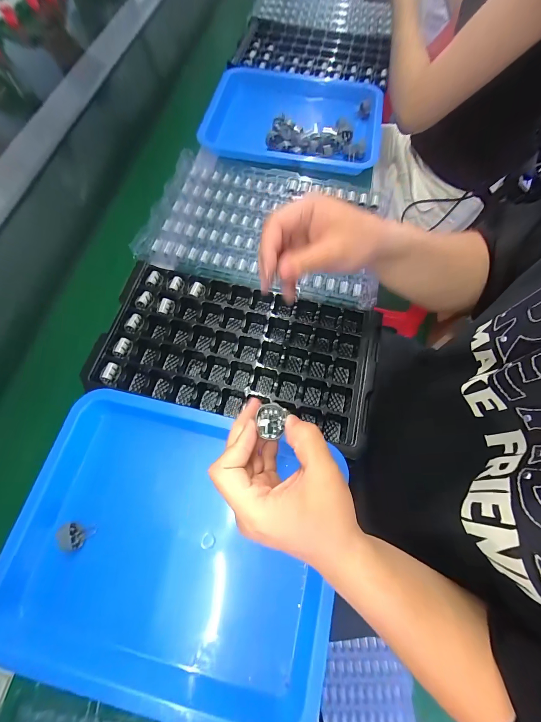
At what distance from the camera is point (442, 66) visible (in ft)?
1.673

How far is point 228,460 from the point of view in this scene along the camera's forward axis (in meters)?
0.214

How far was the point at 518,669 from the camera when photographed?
0.209 m

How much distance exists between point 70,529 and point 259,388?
0.262 m

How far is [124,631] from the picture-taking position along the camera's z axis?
36.0cm

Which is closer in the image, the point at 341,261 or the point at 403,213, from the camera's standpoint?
the point at 341,261

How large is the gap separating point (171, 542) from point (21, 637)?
0.180m

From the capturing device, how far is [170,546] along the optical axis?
1.442 ft

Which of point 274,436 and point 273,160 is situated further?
point 273,160

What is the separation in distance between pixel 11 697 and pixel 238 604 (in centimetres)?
26.1

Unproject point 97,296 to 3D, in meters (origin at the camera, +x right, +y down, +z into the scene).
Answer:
(-1.256, -0.468, 2.155)

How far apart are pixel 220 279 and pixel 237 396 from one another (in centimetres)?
17.9

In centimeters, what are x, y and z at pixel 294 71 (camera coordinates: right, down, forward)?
(5.2, -62.9, 64.5)

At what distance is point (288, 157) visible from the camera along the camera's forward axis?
53.1 cm

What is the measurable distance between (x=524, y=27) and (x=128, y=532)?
972 millimetres

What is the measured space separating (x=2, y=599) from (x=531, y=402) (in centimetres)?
51.9

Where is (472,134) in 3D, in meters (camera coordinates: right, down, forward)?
(0.381, -0.426, 0.559)

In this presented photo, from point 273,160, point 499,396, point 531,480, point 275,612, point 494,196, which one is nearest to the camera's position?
point 531,480

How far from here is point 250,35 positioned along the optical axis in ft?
2.172

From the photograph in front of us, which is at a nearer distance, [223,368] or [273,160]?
[223,368]

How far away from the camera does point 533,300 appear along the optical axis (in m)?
0.255

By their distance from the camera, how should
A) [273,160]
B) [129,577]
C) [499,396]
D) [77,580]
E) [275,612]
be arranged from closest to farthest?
[499,396], [77,580], [129,577], [275,612], [273,160]

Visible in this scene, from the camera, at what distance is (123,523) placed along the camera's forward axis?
40.6cm
